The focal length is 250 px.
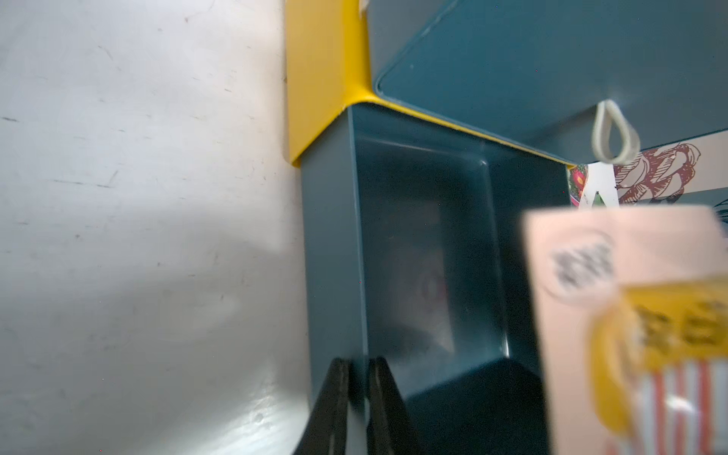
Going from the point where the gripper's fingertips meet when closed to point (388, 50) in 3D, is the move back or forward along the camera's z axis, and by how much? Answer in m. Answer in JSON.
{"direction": "back", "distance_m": 0.028}

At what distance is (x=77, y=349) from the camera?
0.092 m

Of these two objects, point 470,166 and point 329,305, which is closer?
point 329,305

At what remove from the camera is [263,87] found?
0.139 metres

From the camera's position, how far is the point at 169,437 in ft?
0.339

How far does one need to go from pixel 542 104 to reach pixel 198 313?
155 mm

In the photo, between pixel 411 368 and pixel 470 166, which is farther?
pixel 470 166

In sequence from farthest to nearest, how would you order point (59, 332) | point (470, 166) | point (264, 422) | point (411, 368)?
point (470, 166)
point (411, 368)
point (264, 422)
point (59, 332)

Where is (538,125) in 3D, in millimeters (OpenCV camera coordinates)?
(70, -35, 99)

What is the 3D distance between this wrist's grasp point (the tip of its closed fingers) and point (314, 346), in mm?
38

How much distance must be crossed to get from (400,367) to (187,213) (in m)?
0.147

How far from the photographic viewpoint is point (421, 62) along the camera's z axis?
0.217 feet

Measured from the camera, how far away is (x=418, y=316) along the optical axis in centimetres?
17.4

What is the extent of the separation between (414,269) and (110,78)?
17.8 cm

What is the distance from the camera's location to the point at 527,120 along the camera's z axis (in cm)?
9.5

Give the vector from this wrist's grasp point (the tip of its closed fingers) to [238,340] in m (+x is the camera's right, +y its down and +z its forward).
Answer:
(-0.057, 0.002, 0.026)

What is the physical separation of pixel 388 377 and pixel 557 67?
3.85 inches

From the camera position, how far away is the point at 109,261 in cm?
9.9

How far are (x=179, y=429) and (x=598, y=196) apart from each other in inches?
24.22

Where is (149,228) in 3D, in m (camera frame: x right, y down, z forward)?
(-0.088, 0.002, 0.106)

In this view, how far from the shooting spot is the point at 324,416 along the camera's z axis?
66 millimetres

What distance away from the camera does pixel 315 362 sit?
126 mm

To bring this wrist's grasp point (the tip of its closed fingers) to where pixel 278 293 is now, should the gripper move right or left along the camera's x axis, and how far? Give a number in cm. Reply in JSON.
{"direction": "left", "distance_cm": 4.2}

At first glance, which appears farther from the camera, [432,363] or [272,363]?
[432,363]

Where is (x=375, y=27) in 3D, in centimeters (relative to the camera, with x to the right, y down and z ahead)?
(0.5, -5.2, 7.3)

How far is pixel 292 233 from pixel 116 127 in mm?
83

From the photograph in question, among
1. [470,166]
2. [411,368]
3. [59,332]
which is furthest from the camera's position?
[470,166]
